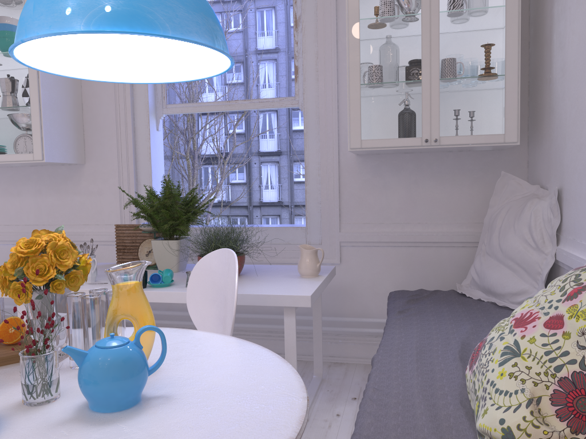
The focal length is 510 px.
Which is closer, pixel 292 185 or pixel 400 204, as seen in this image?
pixel 400 204

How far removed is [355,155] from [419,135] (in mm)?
535

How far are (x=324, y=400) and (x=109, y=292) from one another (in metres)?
1.54

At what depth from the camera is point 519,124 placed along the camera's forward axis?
7.95ft

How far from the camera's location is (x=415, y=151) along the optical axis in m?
2.78

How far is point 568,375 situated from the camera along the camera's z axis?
95 centimetres

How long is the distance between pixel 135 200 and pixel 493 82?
6.10ft

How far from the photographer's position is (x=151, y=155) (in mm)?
3325

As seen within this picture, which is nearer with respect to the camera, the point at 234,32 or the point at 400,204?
the point at 400,204

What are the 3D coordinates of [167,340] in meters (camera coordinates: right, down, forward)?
(-0.37, 0.35, 1.48)

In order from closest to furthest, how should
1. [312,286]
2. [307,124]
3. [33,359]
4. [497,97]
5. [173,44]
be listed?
[33,359] < [173,44] < [312,286] < [497,97] < [307,124]

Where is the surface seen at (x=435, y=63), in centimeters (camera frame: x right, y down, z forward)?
(70, -76, 248)

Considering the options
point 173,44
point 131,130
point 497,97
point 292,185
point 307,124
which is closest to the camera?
point 173,44

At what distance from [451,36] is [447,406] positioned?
1812 millimetres

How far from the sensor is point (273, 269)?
2706 millimetres

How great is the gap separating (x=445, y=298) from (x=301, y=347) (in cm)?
101

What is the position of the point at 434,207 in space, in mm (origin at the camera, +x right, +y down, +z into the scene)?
(812, -71, 2911)

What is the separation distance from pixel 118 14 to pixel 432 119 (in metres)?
1.76

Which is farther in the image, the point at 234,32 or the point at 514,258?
the point at 234,32

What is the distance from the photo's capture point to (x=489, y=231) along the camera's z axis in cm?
262

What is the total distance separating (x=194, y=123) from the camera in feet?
15.9

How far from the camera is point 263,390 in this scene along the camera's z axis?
43.6 inches

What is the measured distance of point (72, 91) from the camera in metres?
3.26
